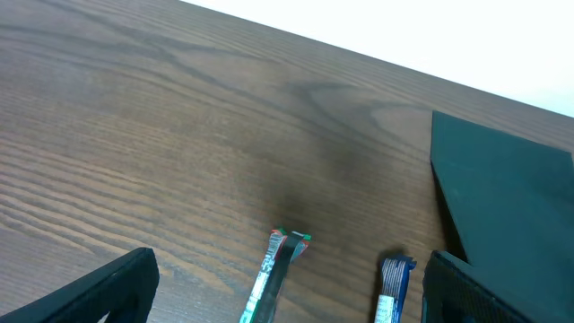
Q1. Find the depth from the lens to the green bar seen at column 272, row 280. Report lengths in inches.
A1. 9.9 in

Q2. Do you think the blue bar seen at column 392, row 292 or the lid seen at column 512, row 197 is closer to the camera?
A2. the blue bar

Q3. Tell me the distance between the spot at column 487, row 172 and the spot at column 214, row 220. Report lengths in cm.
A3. 33.9 cm

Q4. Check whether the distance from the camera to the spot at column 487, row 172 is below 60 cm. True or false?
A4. true

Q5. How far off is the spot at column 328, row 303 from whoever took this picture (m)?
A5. 0.277 m

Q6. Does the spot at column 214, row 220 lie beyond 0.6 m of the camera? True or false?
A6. false

